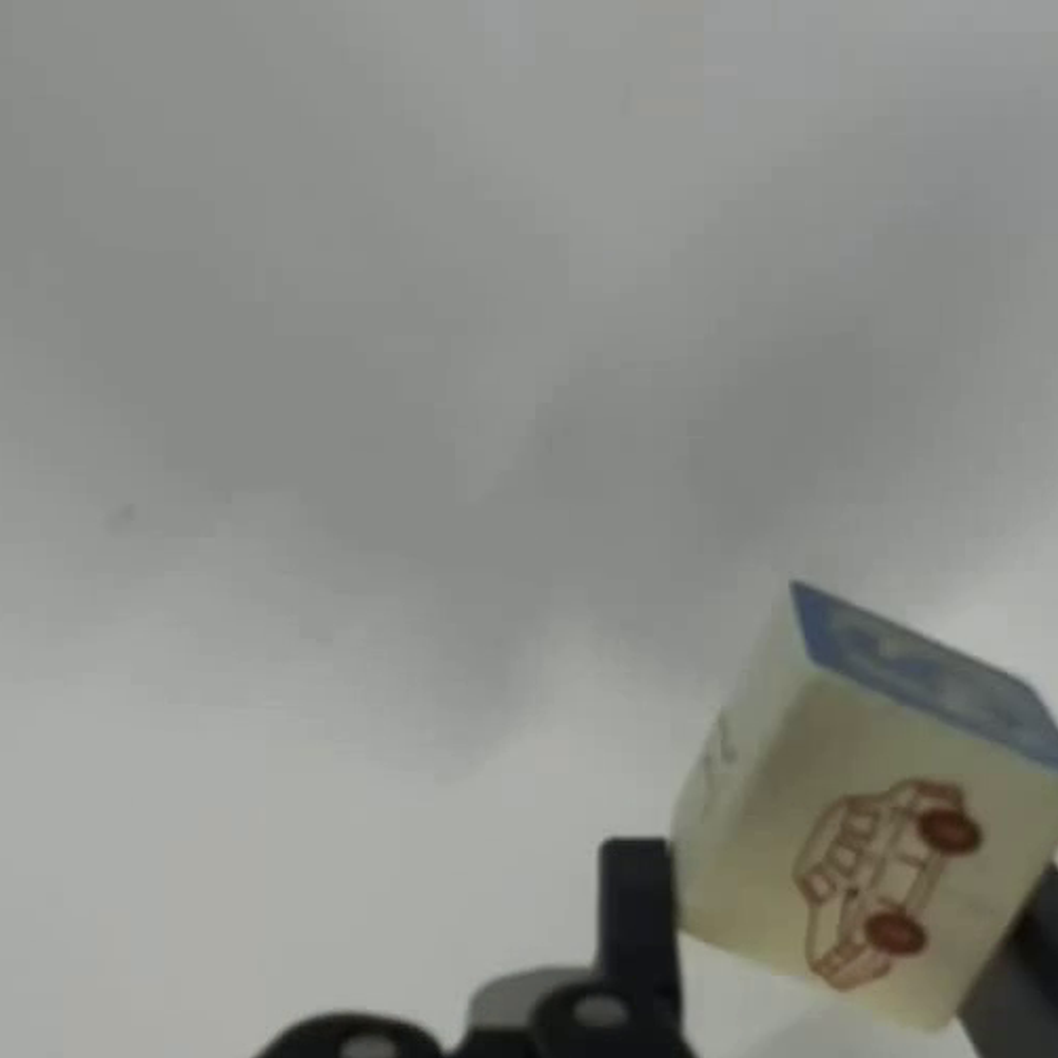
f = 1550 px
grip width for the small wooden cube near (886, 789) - 4 cm
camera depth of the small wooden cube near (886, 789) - 15 cm
